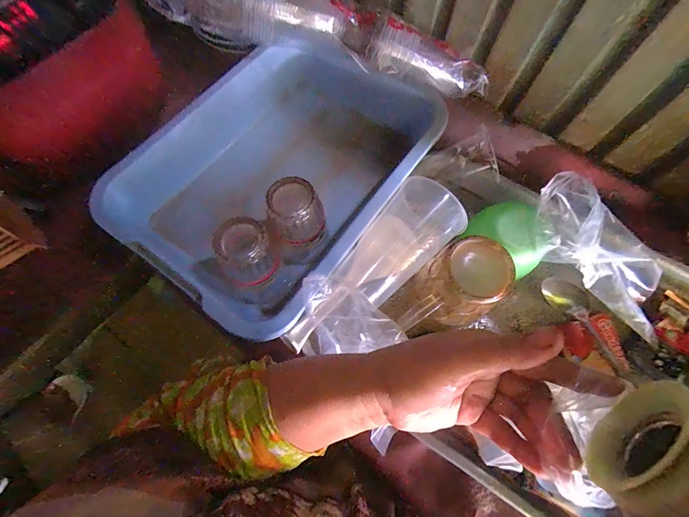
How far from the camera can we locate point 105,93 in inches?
14.72

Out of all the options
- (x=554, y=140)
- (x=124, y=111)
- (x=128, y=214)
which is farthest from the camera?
(x=554, y=140)

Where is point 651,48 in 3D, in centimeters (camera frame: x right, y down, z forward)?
(33.6, -23.0, 35.2)

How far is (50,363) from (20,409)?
71mm

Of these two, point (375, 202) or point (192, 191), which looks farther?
point (192, 191)

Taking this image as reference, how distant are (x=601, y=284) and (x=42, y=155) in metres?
0.688

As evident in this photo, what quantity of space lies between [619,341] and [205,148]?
55.1cm

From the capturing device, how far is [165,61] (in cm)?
47.2

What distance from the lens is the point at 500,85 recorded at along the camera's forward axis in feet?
1.548

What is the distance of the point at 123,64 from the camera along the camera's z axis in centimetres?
38.2

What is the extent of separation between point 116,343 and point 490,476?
20.27 inches

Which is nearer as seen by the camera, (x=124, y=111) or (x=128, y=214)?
(x=128, y=214)

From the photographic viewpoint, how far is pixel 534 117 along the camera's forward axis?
0.480 meters

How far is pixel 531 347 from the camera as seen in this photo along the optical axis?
0.536ft

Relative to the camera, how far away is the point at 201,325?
571 millimetres

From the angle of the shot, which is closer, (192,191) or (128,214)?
(128,214)

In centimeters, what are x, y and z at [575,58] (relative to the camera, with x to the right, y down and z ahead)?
(28.7, -24.8, 40.0)

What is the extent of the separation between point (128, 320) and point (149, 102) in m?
0.325

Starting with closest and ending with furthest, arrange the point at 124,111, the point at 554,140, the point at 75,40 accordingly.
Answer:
1. the point at 75,40
2. the point at 124,111
3. the point at 554,140

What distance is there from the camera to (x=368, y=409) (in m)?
0.209

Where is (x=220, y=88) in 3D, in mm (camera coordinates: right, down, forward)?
(-160, -219, 413)

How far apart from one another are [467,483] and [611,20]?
0.515 meters

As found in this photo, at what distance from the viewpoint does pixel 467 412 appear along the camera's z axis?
0.720 ft
